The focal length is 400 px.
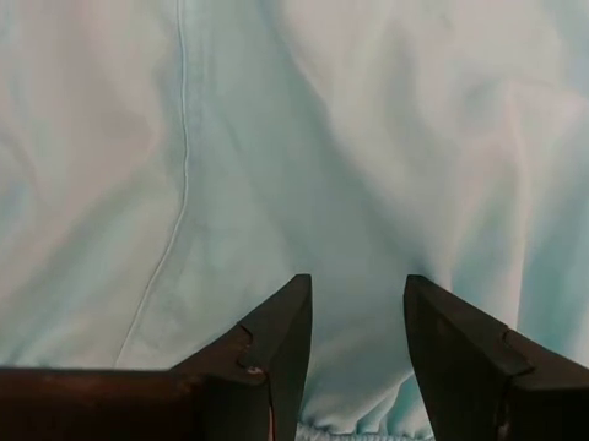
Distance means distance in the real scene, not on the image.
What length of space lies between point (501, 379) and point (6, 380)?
0.061 m

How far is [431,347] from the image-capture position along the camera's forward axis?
8.3 cm

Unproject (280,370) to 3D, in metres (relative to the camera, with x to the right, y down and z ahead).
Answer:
(-0.002, 0.025, 0.066)

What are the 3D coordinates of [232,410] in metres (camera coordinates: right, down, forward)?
(-0.007, 0.021, 0.044)

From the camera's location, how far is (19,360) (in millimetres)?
126

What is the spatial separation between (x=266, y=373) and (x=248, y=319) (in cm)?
2.0

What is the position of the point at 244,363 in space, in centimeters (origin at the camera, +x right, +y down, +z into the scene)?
(-0.7, 2.2, 6.0)

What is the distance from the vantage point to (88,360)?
5.00 inches

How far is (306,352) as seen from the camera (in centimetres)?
9.2

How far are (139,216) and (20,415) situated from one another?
9.9 centimetres

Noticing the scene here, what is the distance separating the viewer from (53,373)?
0.120ft

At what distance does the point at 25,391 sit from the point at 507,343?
0.067 meters

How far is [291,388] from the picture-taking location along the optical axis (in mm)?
76

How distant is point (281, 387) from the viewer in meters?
0.067

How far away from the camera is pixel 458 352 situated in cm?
7.0

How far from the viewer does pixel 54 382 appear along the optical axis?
3.6cm

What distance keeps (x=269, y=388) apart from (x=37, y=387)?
0.104 ft
